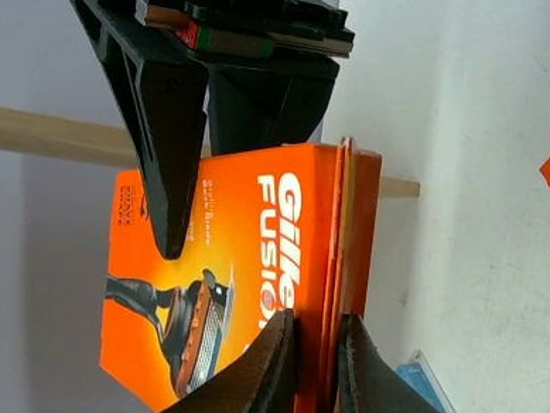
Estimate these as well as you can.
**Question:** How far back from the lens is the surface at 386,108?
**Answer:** Approximately 67.8 centimetres.

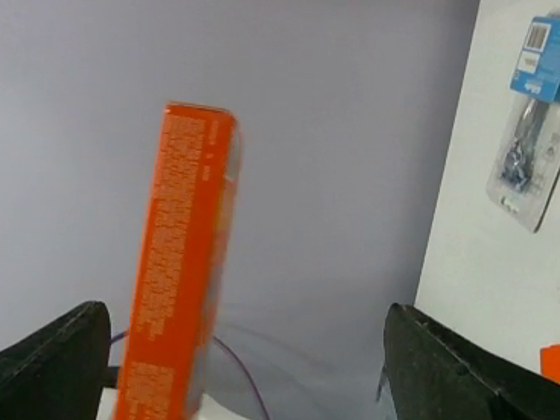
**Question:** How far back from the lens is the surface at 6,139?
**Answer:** Approximately 72.9 centimetres.

